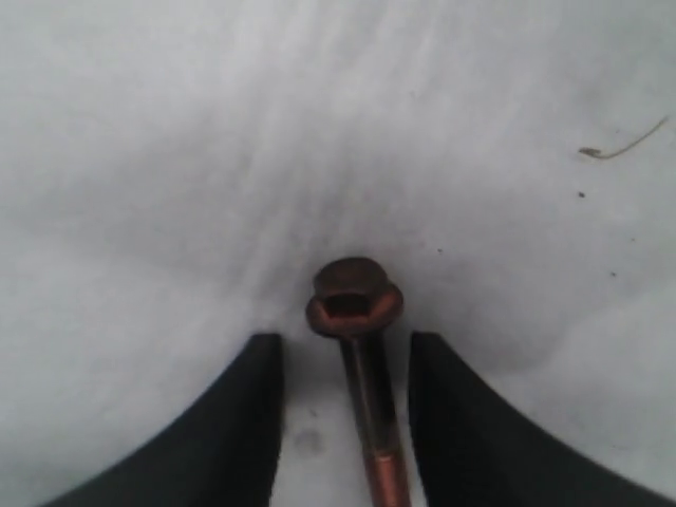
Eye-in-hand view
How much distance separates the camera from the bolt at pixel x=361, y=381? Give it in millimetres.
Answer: Approximately 109 millimetres
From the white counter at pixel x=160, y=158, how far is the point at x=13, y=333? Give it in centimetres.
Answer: Approximately 4.9 centimetres
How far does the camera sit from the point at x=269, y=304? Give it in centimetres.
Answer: Approximately 11.6 centimetres
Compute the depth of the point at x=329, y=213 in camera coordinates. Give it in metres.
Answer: Approximately 0.111 metres
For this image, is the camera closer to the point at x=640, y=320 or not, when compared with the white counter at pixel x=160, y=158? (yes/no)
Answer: No
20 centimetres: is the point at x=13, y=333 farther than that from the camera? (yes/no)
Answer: No
